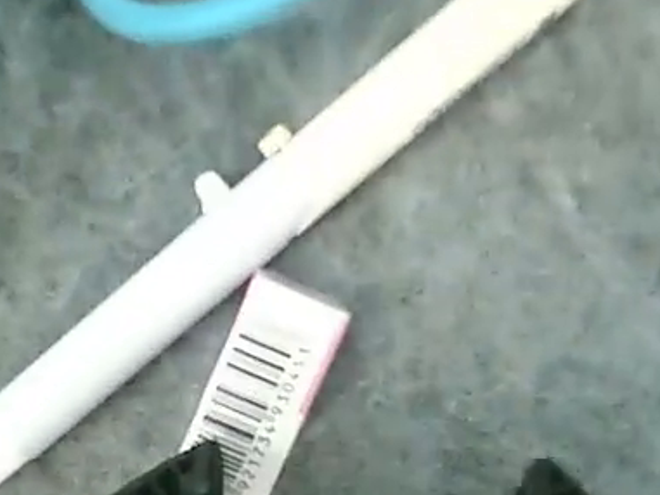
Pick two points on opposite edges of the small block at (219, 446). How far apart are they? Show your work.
Physical size ≈ 1.6 cm
Endpoints: (185, 431), (280, 473)
Apparent size = √((280 - 185)² + (473 - 431)²) = 104 px
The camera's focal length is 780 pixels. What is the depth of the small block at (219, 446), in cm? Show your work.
Distance from the camera = focal length × physical size / apparent size = 780 × 1.6 / 104 = 12.0 cm
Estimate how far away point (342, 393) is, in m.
0.134
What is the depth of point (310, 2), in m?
0.121
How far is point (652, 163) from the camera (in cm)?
12.6
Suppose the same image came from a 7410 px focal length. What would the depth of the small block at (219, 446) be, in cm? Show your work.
Distance from the camera = focal length × physical size / apparent size = 7410 × 1.6 / 104 = 114.0 cm
